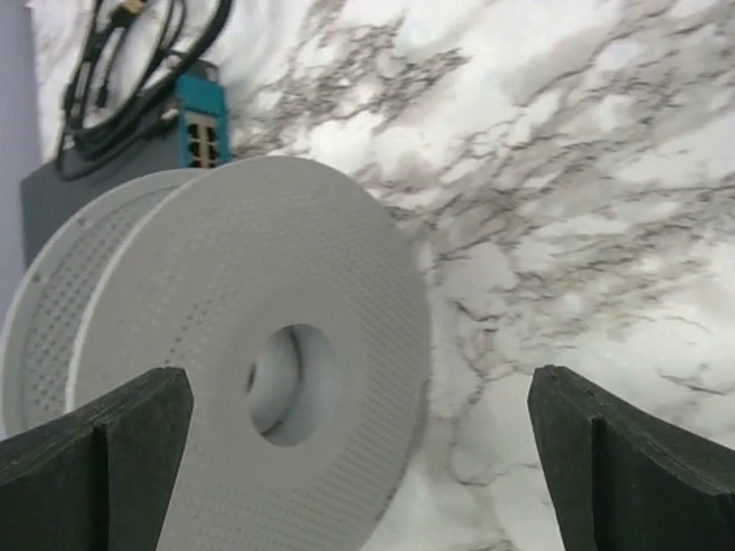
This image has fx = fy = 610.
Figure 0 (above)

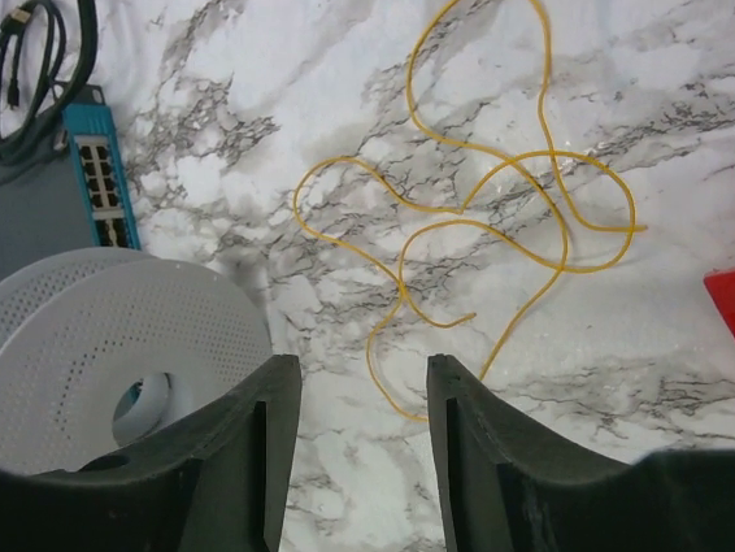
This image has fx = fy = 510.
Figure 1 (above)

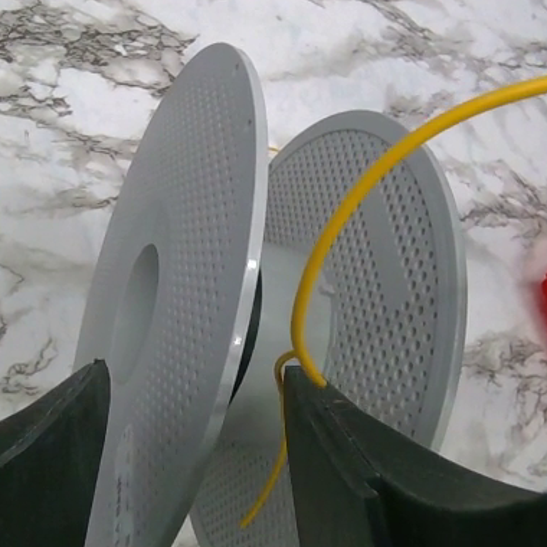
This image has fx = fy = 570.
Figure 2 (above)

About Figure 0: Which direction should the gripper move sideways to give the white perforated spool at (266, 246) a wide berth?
right
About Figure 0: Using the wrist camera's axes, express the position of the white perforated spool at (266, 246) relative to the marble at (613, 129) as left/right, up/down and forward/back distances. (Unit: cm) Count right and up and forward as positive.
[-15.4, -5.8, -3.4]
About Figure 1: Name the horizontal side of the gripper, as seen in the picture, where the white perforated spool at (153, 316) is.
left
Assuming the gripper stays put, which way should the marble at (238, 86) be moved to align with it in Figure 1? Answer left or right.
right
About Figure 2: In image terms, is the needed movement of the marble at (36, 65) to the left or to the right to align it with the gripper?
right
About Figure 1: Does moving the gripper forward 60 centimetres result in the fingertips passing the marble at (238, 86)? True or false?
True.
